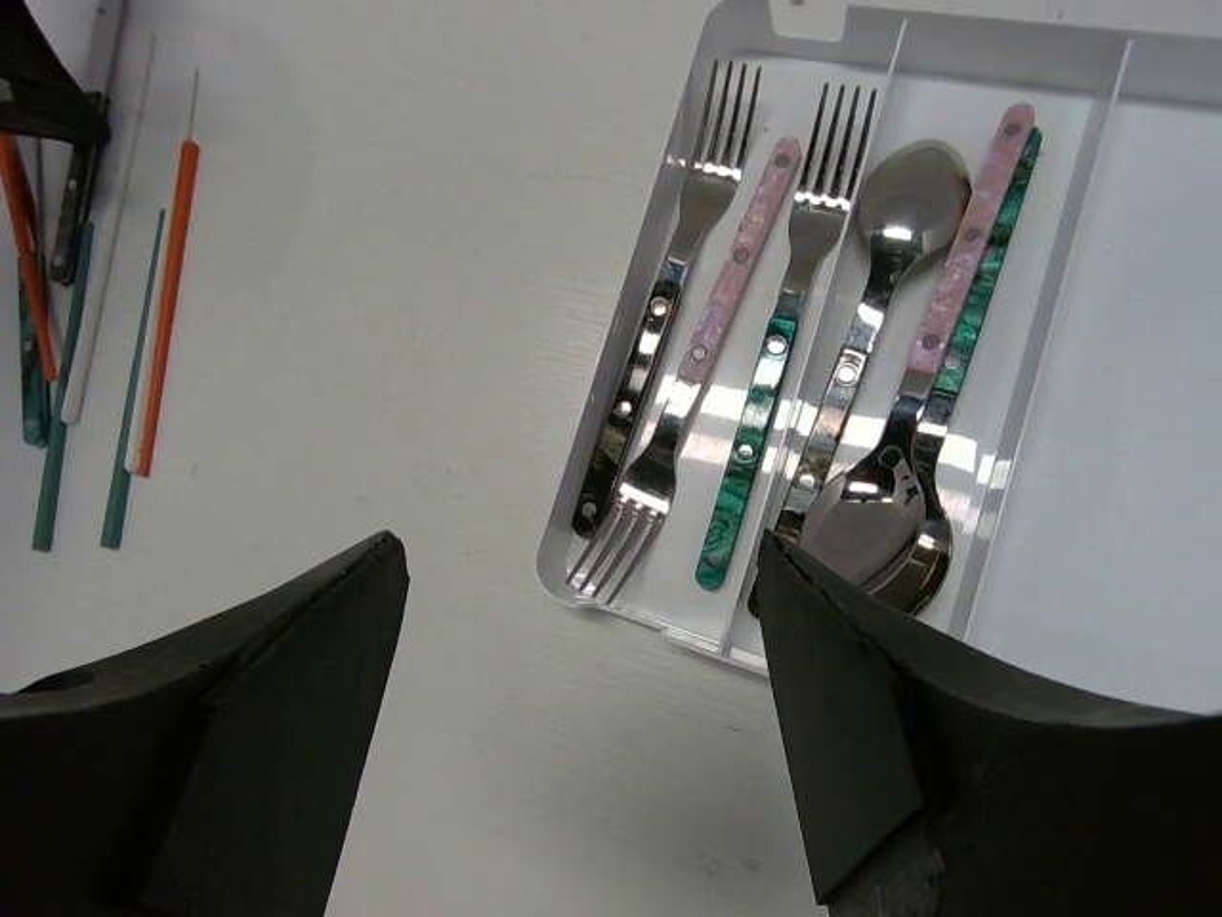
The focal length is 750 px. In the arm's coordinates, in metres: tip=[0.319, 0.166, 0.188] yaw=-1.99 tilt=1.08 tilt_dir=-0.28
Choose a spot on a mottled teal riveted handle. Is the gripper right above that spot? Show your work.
Mottled teal riveted handle: pixel (783, 325)
Where the gripper would land: (699, 579)
Offset right in the image ≈ 0.037 m
Offset up in the image ≈ 0.104 m
Image right, in the arm's axes = (cos(yaw), sin(yaw)) = (cos(-1.99), sin(-1.99)) = (-0.407, -0.913)
Image up, in the arm's axes = (-sin(yaw), cos(yaw)) = (0.913, -0.407)
Move = offset right × image right + offset up × image up = 0.037 × (-0.407, -0.913) + 0.104 × (0.913, -0.407) = (0.080, -0.076) m
New position = tip + move = (0.319, 0.166) + (0.080, -0.076) = (0.399, 0.090) m
Distance to move = √(0.080² + (-0.076)²) = 0.110 m
Lined up (within 0.02 m)? 0.110 ≥ 0.02, so no
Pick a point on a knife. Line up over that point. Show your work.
Knife: pixel (65, 249)
Where the gripper would land: (699, 579)
Offset right in the image ≈ -0.364 m
Offset up in the image ≈ 0.188 m
Image right, in the arm's axes = (cos(yaw), sin(yaw)) = (cos(-1.99), sin(-1.99)) = (-0.407, -0.913)
Image up, in the arm's axes = (-sin(yaw), cos(yaw)) = (0.913, -0.407)
Move = offset right × image right + offset up × image up = -0.364 × (-0.407, -0.913) + 0.188 × (0.913, -0.407) = (0.320, 0.256) m
New position = tip + move = (0.319, 0.166) + (0.320, 0.256) = (0.639, 0.422) m
Distance to move = √(0.320² + 0.256²) = 0.410 m
Lined up to begin with (within 0.02 m)? 0.410 ≥ 0.02, so no
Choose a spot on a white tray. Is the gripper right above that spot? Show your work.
White tray: pixel (1104, 90)
Where the gripper would land: (699, 579)
Offset right in the image ≈ 0.166 m
Offset up in the image ≈ 0.193 m
Image right, in the arm's axes = (cos(yaw), sin(yaw)) = (cos(-1.99), sin(-1.99)) = (-0.407, -0.913)
Image up, in the arm's axes = (-sin(yaw), cos(yaw)) = (0.913, -0.407)
Move = offset right × image right + offset up × image up = 0.166 × (-0.407, -0.913) + 0.193 × (0.913, -0.407) = (0.109, -0.230) m
New position = tip + move = (0.319, 0.166) + (0.109, -0.230) = (0.428, -0.064) m
Distance to move = √(0.109² + (-0.230)²) = 0.255 m
Lined up (within 0.02 m)? 0.255 ≥ 0.02, so no
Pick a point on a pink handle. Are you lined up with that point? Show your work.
Pink handle: pixel (1007, 148)
Where the gripper would land: (699, 579)
Offset right in the image ≈ 0.127 m
Offset up in the image ≈ 0.169 m
Image right, in the arm's axes = (cos(yaw), sin(yaw)) = (cos(-1.99), sin(-1.99)) = (-0.407, -0.913)
Image up, in the arm's axes = (-sin(yaw), cos(yaw)) = (0.913, -0.407)
Move = offset right × image right + offset up × image up = 0.127 × (-0.407, -0.913) + 0.169 × (0.913, -0.407) = (0.103, -0.185) m
New position = tip + move = (0.319, 0.166) + (0.103, -0.185) = (0.422, -0.019) m
Distance to move = √(0.103² + (-0.185)²) = 0.212 m
Lined up (within 0.02 m)? 0.212 ≥ 0.02, so no
